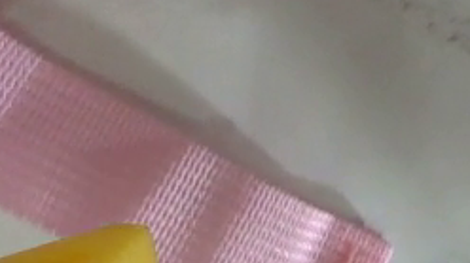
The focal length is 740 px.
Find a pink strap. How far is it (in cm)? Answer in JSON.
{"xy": [190, 218], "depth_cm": 14.3}
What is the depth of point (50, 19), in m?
0.135
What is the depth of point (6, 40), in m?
0.131
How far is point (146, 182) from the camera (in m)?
0.140
